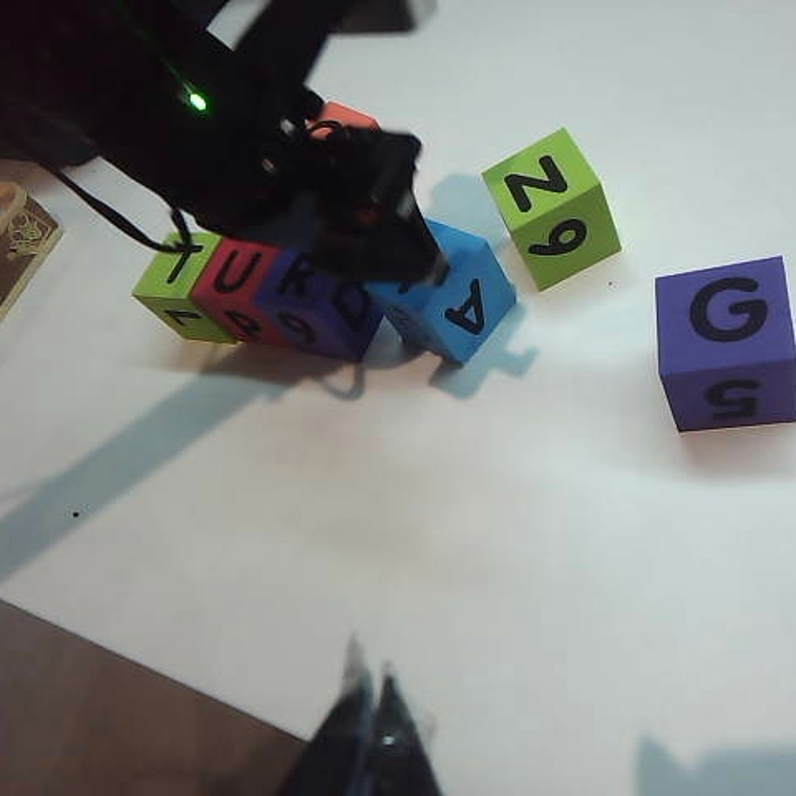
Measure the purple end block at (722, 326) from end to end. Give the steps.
Physical span: about 6.8 cm
Endpoints: (715, 268), (736, 425)
Apparent span = sqrt((736 - 715)^2 + (425 - 268)^2) = 158 px
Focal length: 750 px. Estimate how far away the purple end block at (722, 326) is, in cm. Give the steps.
Distance = focal length * physical span / apparent span = 750 * 6.8 / 158 = 32.3 cm
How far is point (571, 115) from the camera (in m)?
0.477
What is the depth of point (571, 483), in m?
0.349
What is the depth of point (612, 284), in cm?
39.8
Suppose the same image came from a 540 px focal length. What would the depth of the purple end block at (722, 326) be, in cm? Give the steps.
Distance = focal length * physical span / apparent span = 540 * 6.8 / 158 = 23.2 cm
